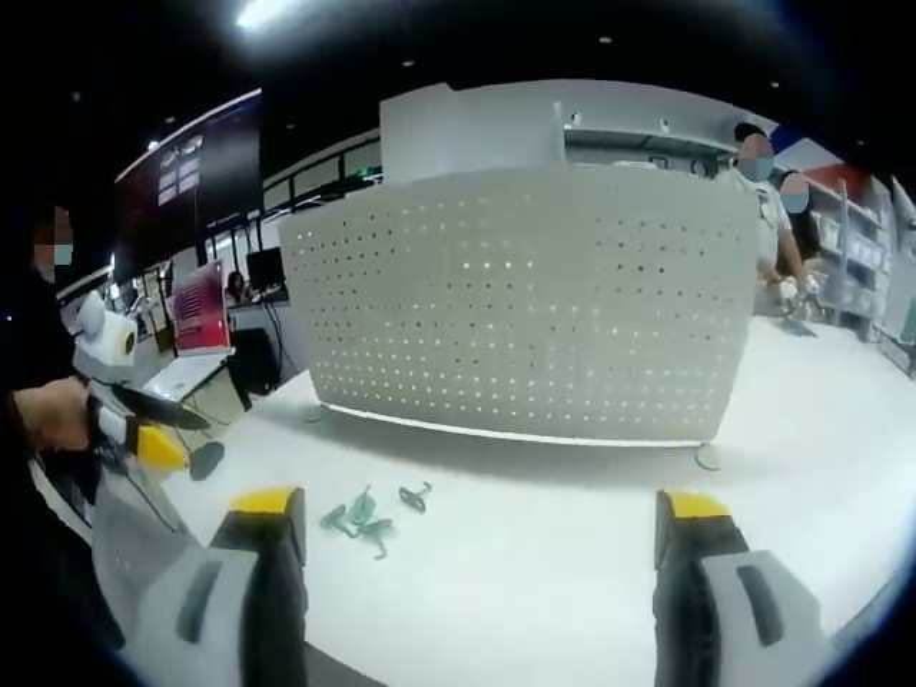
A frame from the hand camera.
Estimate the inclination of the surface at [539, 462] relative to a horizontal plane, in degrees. 0
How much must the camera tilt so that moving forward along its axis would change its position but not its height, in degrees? 21
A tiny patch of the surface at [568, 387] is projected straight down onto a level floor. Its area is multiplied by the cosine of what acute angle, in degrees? 89
